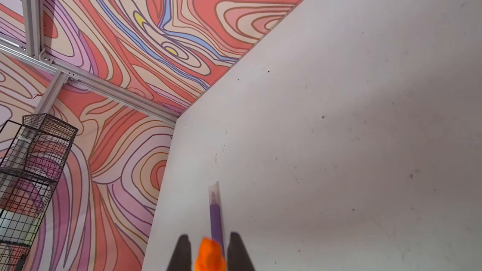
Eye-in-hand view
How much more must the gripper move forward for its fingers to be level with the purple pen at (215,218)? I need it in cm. 21.7 cm
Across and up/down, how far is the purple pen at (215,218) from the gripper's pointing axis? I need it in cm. right: 2.0 cm, down: 24.3 cm
